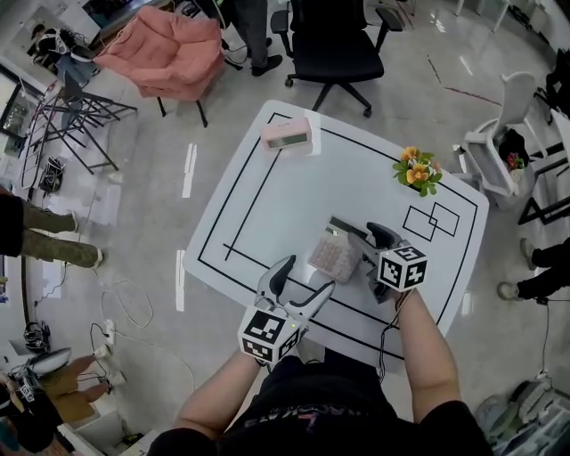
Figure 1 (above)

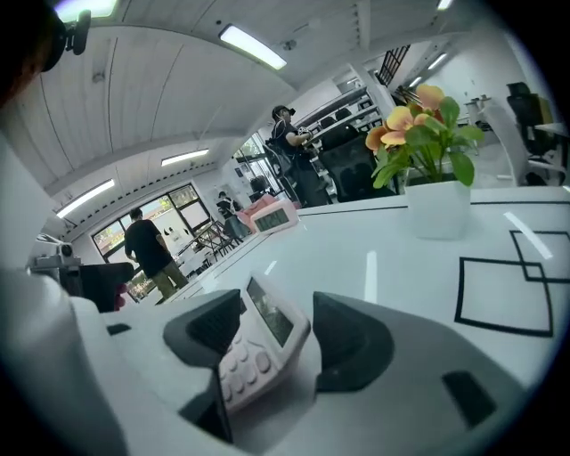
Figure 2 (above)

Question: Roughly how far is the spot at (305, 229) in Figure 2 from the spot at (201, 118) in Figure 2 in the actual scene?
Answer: 10.4 feet

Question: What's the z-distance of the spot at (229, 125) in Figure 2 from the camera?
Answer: 9.3 feet

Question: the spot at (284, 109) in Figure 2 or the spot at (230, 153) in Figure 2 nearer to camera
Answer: the spot at (284, 109) in Figure 2

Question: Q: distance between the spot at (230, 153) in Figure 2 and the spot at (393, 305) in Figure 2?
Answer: 16.1 feet

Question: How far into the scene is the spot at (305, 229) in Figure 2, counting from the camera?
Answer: 1.0 feet

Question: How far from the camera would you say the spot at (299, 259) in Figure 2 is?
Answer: 0.7 feet

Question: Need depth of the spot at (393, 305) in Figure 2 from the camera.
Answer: 0.3 feet

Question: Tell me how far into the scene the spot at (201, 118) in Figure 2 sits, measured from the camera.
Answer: 6.6 feet

